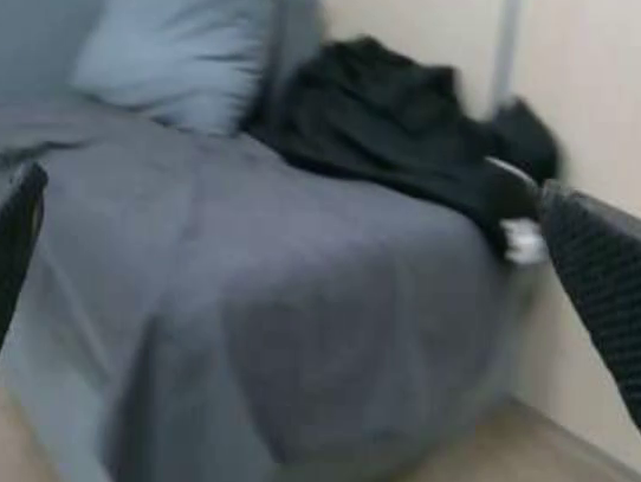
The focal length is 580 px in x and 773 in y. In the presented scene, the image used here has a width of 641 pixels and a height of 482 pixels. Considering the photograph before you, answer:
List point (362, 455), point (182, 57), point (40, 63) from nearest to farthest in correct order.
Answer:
point (362, 455) < point (182, 57) < point (40, 63)

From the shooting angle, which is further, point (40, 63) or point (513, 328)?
point (40, 63)

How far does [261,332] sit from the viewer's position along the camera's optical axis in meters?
0.561

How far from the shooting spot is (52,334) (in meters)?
0.713

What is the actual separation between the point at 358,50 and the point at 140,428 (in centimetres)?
81.2

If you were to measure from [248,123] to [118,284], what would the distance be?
0.707 metres

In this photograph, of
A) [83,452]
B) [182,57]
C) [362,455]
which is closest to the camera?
[83,452]

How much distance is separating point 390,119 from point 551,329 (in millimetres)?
386

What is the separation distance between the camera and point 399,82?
1082mm

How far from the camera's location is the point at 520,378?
1.097m

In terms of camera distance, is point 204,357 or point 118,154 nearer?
point 204,357

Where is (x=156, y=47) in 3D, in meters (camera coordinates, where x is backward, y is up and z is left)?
(-1.241, 0.319, 0.362)

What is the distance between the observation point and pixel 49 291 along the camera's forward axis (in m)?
0.672

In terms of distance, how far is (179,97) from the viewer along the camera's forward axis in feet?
3.866

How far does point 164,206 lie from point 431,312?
0.353 m

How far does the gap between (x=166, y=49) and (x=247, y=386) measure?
2.746ft

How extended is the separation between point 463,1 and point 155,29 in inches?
25.82

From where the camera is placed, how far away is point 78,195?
651 millimetres

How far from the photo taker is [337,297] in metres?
0.638

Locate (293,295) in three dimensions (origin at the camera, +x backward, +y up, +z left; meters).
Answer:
(-0.591, -0.041, 0.028)

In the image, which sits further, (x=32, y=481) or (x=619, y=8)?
(x=619, y=8)

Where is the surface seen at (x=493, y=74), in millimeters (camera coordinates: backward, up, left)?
(-1088, 228, -311)

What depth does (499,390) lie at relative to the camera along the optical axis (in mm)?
1090
